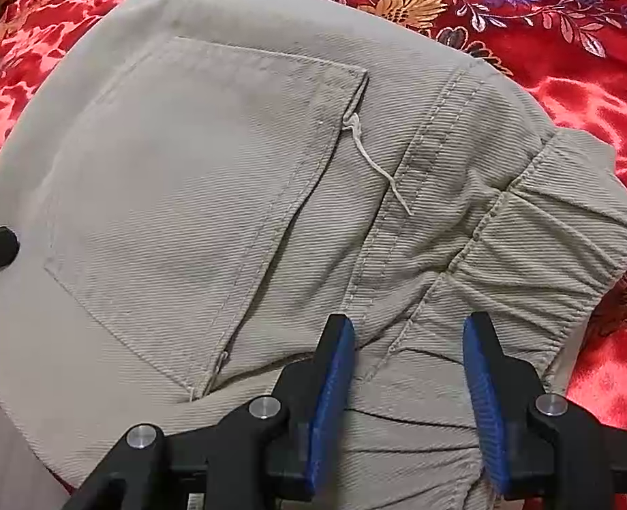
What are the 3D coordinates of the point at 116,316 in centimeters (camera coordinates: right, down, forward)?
(-6.2, 1.9, 11.9)

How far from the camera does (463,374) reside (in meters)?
0.098

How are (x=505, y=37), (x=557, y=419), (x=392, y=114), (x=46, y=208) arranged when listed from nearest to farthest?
(x=557, y=419)
(x=392, y=114)
(x=46, y=208)
(x=505, y=37)

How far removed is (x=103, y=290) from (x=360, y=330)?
0.269 feet

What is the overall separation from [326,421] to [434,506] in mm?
36

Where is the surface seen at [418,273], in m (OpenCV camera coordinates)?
(0.028, 0.005, 0.108)

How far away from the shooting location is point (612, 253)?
9.2 cm

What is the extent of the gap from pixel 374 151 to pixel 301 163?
2.1 cm

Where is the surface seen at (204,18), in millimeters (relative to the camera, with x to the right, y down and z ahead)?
(-51, -96, 152)

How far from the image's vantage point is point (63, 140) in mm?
150

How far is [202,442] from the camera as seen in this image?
0.076 metres

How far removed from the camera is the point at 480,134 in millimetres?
108

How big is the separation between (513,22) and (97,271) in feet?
0.769

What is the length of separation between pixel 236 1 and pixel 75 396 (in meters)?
0.160

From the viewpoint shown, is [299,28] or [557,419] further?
[299,28]

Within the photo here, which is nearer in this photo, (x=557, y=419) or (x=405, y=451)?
(x=557, y=419)

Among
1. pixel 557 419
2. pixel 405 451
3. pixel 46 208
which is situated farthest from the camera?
pixel 46 208

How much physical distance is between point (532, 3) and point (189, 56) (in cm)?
20.3

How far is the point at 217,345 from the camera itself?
4.29 inches

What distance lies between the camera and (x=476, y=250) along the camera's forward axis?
10.5cm

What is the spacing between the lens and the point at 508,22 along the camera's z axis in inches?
7.49

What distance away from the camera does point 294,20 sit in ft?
0.455

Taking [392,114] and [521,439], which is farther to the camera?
[392,114]
